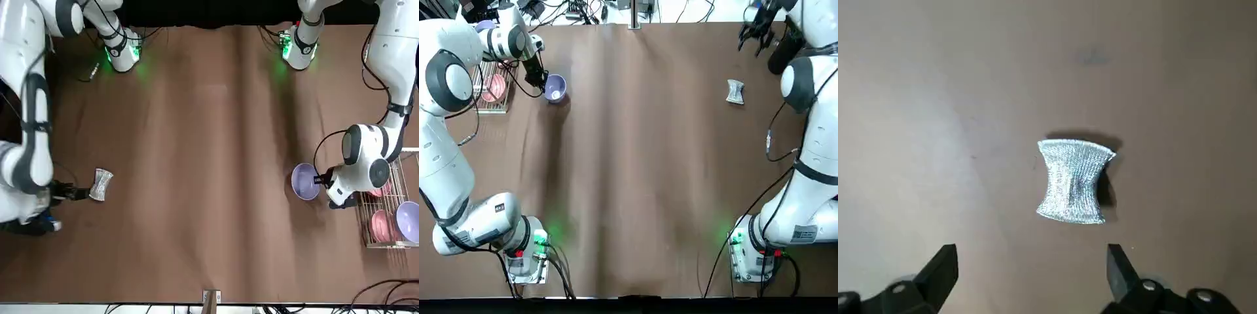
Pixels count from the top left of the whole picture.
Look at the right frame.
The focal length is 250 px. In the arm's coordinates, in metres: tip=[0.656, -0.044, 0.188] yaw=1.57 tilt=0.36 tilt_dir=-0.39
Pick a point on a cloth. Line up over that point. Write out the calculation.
Cloth: pixel (1074, 181)
Spot straight below the gripper: (1061, 139)
Error right in the image ~ 0.018 m
Error up in the image ~ -0.056 m
Image right, in the arm's axes = (cos(yaw), sin(yaw)) = (cos(1.57), sin(1.57)) = (0.001, 1.000)
Image up, in the arm's axes = (-sin(yaw), cos(yaw)) = (-1.000, 0.001)
Move = error right * image right + error up * image up = 0.018 * (0.001, 1.000) + (-0.056) * (-1.000, 0.001) = (0.056, 0.018) m
Target = tip + move = (0.656, -0.044) + (0.056, 0.018) = (0.712, -0.026) m
Distance to move = sqrt(0.056**2 + 0.018**2) = 0.059 m
Already lined up (within 0.02 m)? 0.059 >= 0.02, so no
